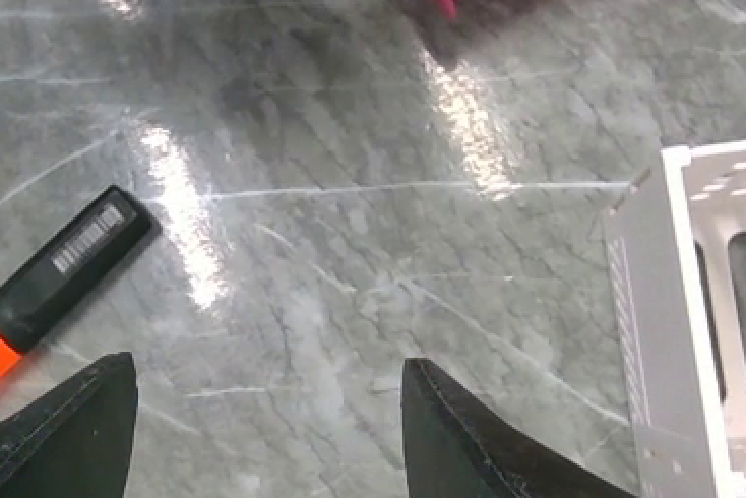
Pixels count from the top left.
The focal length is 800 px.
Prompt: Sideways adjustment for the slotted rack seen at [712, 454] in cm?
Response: 10.4 centimeters to the right, roughly.

